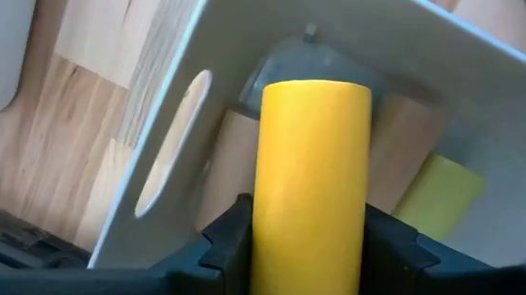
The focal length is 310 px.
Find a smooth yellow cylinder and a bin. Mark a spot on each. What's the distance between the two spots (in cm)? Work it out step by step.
Smooth yellow cylinder: pixel (315, 116), depth ≈ 7.0 cm
Bin: pixel (502, 93), depth ≈ 10.1 cm
Offset across the image ≈ 6.8 cm
Depth offset = 10.1 − 7.0 = 3.1 cm
Distance = √(offset across the image² + depth offset²) = √(6.8² + 3.1²) = 7.5 cm
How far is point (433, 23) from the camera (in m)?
0.075
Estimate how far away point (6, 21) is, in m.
0.141
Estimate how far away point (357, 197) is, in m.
0.073
